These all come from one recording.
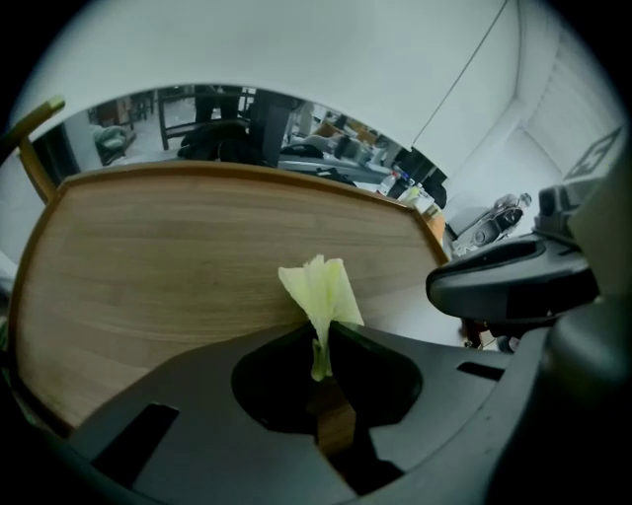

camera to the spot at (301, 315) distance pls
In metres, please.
0.110 m
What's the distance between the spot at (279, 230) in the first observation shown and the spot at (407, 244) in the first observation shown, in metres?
0.191 m
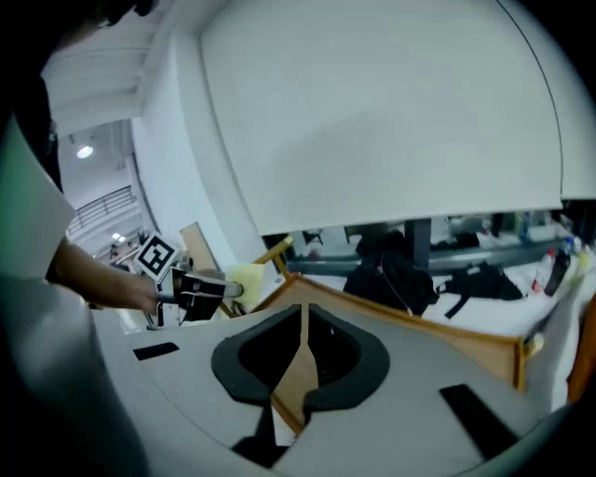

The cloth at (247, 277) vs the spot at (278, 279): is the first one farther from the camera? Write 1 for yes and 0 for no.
0
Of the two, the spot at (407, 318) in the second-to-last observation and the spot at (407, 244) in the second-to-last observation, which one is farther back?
the spot at (407, 244) in the second-to-last observation
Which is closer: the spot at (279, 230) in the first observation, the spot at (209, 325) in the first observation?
the spot at (209, 325) in the first observation
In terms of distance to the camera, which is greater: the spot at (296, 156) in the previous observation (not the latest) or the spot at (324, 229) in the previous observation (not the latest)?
the spot at (296, 156) in the previous observation (not the latest)
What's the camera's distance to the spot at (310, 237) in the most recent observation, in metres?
1.581 m
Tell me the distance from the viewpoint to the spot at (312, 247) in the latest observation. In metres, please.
1.343 m
